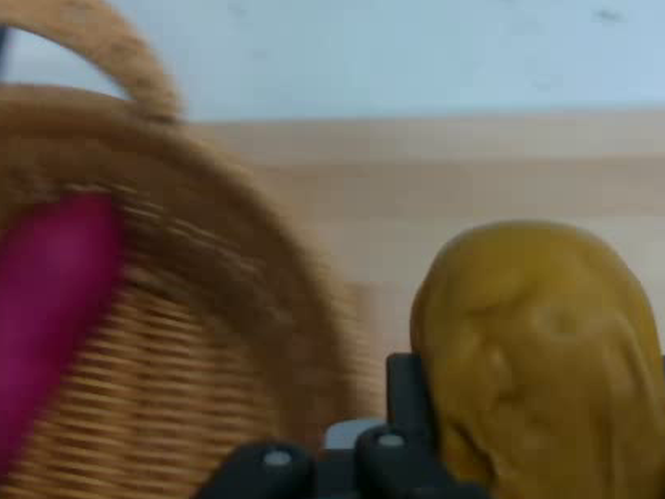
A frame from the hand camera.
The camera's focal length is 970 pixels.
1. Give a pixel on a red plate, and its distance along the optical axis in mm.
red plate not found
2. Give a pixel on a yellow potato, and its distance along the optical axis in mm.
x=547, y=383, 146 mm
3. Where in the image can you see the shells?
not in the image
